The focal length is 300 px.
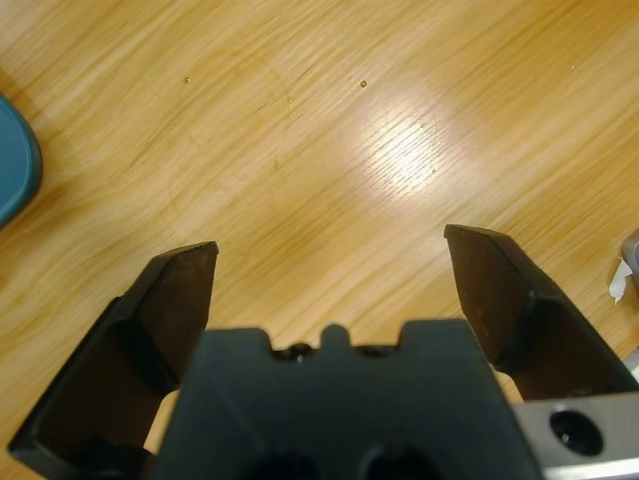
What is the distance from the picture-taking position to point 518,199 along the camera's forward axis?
8.28 inches

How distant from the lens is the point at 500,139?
0.197 metres

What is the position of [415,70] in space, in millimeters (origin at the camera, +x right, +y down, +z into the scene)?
(54, -114, 178)

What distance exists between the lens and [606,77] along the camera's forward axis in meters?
0.199

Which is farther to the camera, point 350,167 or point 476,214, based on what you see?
point 476,214

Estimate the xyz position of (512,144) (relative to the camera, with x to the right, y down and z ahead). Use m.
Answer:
(0.126, -0.077, 0.200)

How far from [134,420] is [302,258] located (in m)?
0.132

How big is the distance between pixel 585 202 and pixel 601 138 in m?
0.046

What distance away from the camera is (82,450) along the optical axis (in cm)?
5.8

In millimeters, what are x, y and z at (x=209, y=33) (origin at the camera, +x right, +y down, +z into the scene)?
(-62, -120, 156)

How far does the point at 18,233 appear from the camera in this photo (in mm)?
164

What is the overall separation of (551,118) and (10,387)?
402 mm

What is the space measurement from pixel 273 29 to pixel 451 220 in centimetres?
15.9

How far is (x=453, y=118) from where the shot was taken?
7.44 inches

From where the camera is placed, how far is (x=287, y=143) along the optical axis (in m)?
0.177

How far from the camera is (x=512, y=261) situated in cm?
8.3

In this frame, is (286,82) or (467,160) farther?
(467,160)

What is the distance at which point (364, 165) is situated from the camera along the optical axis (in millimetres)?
187

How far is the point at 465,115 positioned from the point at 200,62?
0.161m

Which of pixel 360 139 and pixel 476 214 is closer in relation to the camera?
pixel 360 139

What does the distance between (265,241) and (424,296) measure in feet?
0.397
